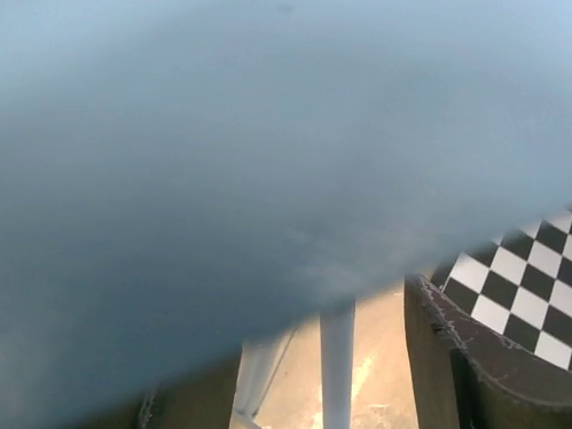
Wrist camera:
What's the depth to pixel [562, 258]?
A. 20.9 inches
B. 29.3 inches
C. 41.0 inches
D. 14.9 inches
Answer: A
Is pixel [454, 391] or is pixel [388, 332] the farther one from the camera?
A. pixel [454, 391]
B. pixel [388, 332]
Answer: B
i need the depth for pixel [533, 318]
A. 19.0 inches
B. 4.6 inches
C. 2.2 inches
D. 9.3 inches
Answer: A
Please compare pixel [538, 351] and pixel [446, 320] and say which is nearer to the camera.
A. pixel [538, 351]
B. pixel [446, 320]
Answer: B
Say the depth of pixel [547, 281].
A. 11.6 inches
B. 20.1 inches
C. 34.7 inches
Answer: B
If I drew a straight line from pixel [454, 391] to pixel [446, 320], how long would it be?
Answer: 0.9 inches
